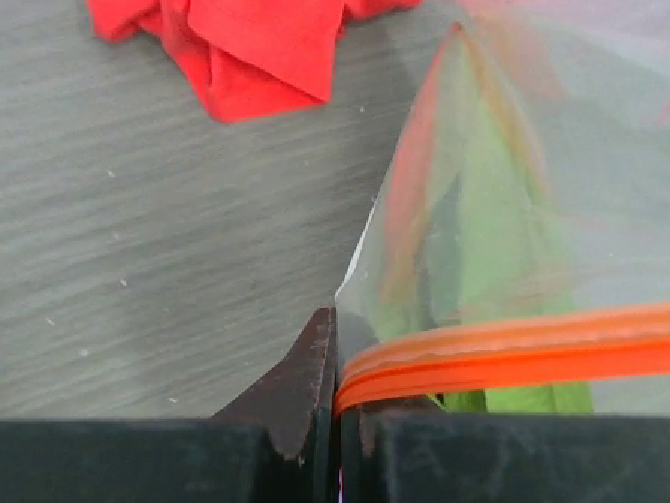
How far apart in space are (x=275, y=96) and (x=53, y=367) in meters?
0.20

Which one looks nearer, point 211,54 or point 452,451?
point 452,451

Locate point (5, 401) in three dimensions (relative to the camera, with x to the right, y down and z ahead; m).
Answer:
(-0.174, 0.079, 0.308)

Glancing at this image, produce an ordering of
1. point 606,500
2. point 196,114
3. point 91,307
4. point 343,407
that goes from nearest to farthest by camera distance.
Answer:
point 606,500, point 343,407, point 91,307, point 196,114

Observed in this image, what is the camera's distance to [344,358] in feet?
0.36

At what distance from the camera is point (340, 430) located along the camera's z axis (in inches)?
3.24

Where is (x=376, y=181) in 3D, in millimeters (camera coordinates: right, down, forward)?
(25, -43, 361)

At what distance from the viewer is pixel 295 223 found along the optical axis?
34.9 centimetres

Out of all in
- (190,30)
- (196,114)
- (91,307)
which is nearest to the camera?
(190,30)

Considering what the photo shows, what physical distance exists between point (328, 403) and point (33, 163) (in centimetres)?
30.2

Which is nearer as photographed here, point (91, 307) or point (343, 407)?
point (343, 407)

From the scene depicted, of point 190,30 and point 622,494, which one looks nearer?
point 622,494

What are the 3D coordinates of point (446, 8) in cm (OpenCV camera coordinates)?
(7.4, -16.1, 38.8)

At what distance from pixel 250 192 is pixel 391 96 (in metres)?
0.11

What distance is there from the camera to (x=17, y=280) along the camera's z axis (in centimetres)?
31.9

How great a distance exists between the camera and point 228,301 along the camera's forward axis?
335 mm

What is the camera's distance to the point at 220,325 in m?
0.33

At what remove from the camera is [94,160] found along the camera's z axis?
1.100 feet

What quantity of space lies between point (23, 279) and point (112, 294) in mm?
48

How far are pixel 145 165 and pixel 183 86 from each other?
5.3 centimetres

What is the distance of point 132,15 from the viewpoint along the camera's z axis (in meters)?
0.32

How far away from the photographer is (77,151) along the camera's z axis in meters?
0.34

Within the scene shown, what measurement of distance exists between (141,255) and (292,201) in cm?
9.2
